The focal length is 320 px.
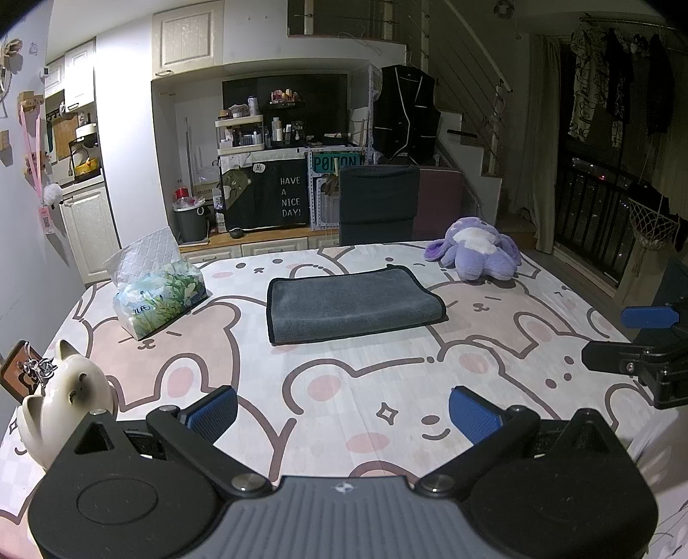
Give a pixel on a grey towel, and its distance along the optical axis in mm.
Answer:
(351,303), 572 mm

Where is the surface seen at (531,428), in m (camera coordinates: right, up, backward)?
(0.054, -0.033, -0.077)

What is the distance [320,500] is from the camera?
0.055 meters

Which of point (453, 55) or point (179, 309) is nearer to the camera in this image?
point (179, 309)

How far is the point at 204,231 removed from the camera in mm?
2171

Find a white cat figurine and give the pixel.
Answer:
(69, 387)

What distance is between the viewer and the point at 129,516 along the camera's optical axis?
0.041 m

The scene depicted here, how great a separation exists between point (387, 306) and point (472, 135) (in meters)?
2.167

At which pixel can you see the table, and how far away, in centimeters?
[344,374], 44.6 centimeters

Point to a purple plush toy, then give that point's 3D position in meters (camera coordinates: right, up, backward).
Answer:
[477, 250], at (0.297, 0.140, -0.653)

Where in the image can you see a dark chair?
[379, 204]

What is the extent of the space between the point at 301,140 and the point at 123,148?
125.8cm

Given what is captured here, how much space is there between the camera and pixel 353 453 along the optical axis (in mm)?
342

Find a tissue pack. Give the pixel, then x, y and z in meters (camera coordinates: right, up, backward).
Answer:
(161,297), at (-0.318, 0.029, -0.502)

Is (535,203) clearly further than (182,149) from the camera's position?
Yes

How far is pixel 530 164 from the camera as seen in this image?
255.7cm

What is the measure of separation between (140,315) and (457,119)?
2359 mm

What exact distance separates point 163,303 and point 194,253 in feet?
6.077

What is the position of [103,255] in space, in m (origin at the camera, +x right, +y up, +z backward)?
(-1.855, 0.453, -1.956)

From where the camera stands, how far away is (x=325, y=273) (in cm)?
68.5

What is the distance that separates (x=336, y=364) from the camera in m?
0.462

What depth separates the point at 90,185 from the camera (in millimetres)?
1622

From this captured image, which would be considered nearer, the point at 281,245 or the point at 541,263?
the point at 281,245
